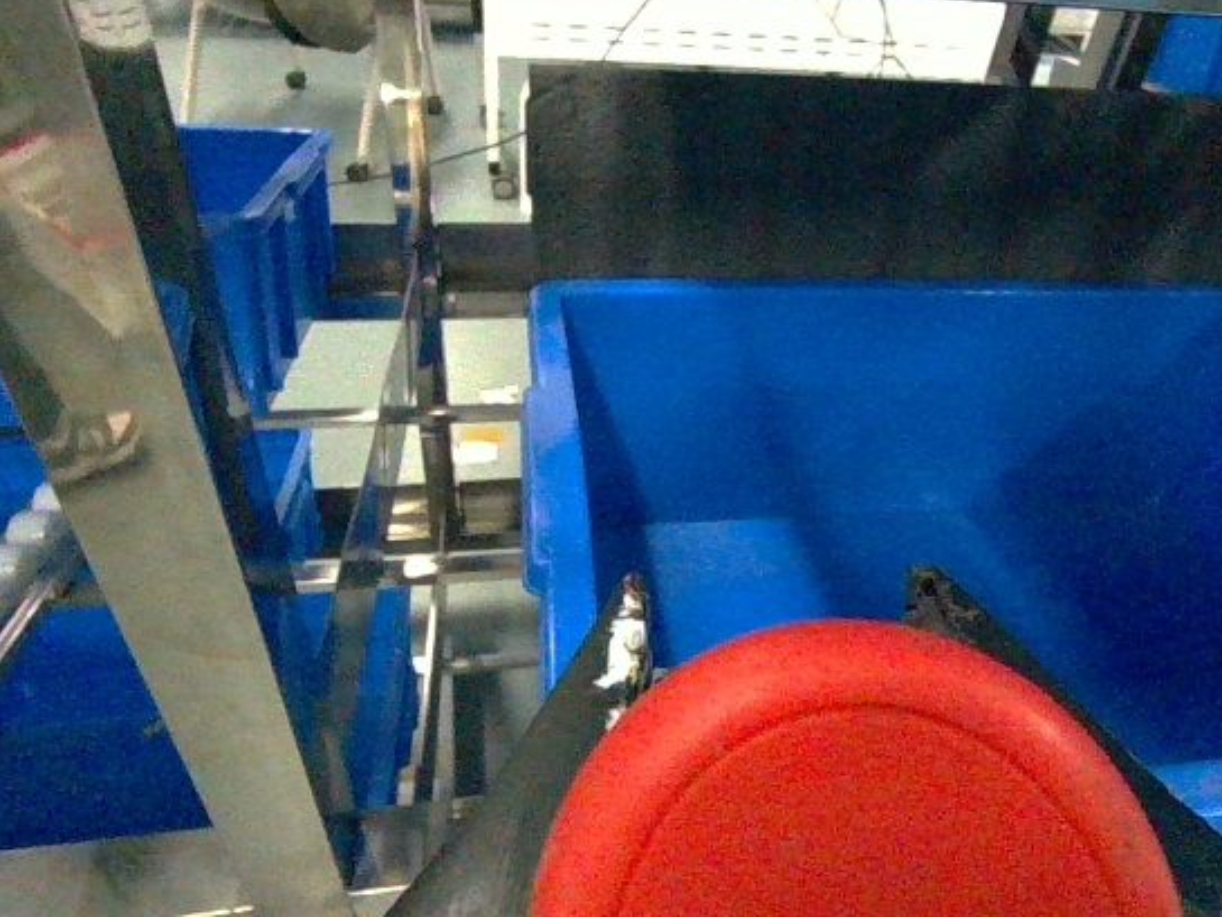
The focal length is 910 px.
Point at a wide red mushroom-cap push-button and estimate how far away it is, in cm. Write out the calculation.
Location: (857, 770)
Edges: (581, 769), (1115, 769)
Span in the image = 1115 − 581 = 534 px
Actual span ≈ 3.8 cm
Depth = focal length × actual span ÷ span in the image = 910 × 3.8 ÷ 534 = 6.5 cm
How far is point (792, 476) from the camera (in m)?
0.59
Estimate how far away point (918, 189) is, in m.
0.53
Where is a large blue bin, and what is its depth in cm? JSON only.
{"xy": [723, 413], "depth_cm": 55.2}
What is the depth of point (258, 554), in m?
0.26
